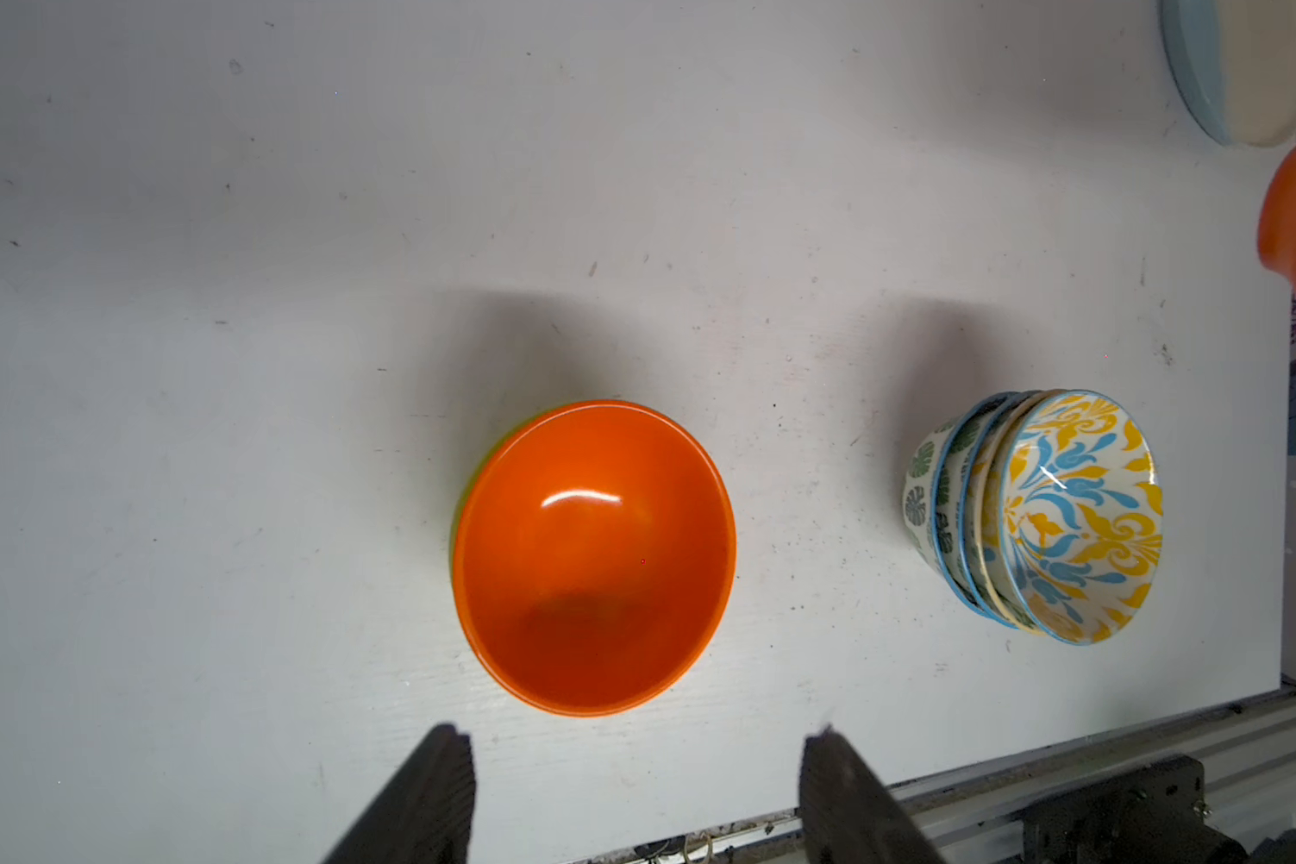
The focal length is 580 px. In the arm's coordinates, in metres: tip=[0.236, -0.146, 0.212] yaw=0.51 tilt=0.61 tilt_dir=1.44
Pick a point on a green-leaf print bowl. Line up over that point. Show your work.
Green-leaf print bowl: at (923, 494)
Going straight down, the gripper lands at: (499, 561)
Error right in the image ≈ 0.230 m
Error up in the image ≈ 0.017 m
Image right, in the arm's axes = (cos(yaw), sin(yaw)) = (cos(0.51), sin(0.51)) = (0.873, 0.488)
Image up, in the arm's axes = (-sin(yaw), cos(yaw)) = (-0.488, 0.873)
Move = error right × image right + error up × image up = 0.230 × (0.873, 0.488) + 0.017 × (-0.488, 0.873) = (0.192, 0.127) m
New position = tip + move = (0.236, -0.146) + (0.192, 0.127) = (0.428, -0.019) m
Distance to move = √(0.192² + 0.127²) = 0.230 m
Lined up before the move (within 0.02 m)? 0.230 ≥ 0.02, so no
